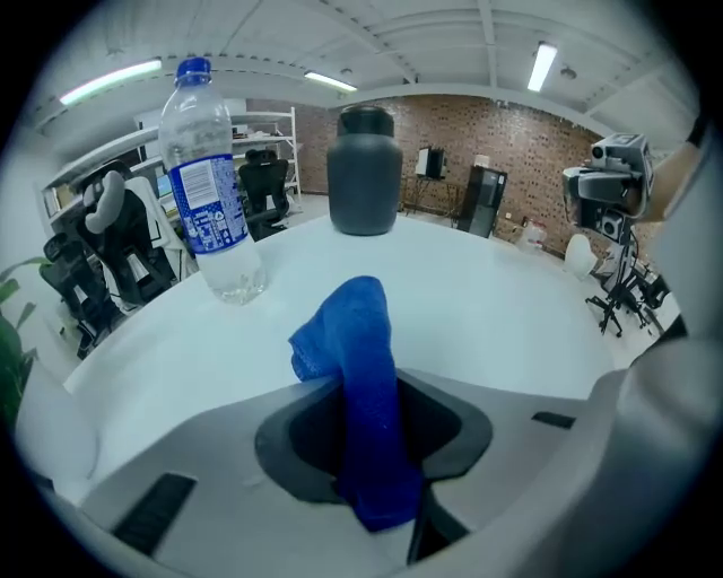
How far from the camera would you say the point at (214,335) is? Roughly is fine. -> Roughly 0.13 m
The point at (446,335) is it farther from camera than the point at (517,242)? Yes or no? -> No
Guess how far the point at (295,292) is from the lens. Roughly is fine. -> Roughly 0.18 m
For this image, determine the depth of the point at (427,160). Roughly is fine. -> Roughly 2.18 m
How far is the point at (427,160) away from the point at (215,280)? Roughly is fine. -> Roughly 3.01 m
